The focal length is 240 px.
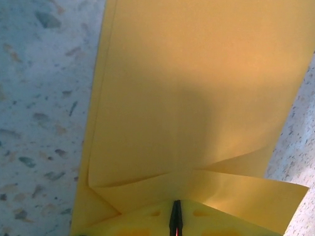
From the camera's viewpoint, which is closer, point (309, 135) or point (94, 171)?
point (94, 171)

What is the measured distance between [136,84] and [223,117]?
0.04 meters

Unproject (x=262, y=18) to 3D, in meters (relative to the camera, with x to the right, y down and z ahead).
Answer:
(0.035, -0.033, 0.080)

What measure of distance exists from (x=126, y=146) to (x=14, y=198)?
0.094ft

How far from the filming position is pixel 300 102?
0.12 meters

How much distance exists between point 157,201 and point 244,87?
2.05 inches

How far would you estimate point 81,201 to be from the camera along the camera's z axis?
0.07 meters

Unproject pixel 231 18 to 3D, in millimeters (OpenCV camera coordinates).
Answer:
(22, -30, 72)

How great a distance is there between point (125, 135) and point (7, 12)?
3.7 cm

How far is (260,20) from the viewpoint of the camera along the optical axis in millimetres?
80

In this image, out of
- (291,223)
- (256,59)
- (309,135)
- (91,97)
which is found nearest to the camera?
(91,97)

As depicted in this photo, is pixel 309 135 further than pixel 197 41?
Yes

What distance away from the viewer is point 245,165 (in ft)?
0.36

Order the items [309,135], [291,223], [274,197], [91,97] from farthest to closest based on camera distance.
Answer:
[291,223], [309,135], [274,197], [91,97]

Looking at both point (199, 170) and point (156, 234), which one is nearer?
point (156, 234)

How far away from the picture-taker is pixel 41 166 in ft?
0.19

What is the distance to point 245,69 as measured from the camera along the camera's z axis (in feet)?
0.28

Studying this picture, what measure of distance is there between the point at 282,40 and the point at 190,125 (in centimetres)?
5.0

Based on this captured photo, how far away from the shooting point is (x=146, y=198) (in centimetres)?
8.1

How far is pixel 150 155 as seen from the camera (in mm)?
75

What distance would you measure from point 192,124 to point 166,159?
14 millimetres

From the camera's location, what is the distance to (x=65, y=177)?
63 millimetres

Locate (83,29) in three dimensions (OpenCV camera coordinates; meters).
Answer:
(-0.015, -0.018, 0.052)
